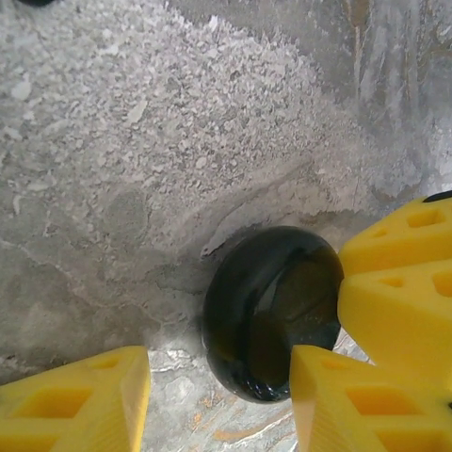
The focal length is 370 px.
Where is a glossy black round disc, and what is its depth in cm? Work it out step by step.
Location: (270, 311)
Edges: (267, 403), (274, 227)
Size in pixels = √((274 - 267)² + (403 - 227)²) = 176 px
Actual size ≈ 4.6 cm
Depth = focal length × actual size / size in pixels = 370 × 4.6 / 176 = 9.7 cm
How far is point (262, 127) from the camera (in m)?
0.103
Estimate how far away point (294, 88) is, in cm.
10.8
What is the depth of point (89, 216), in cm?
7.9
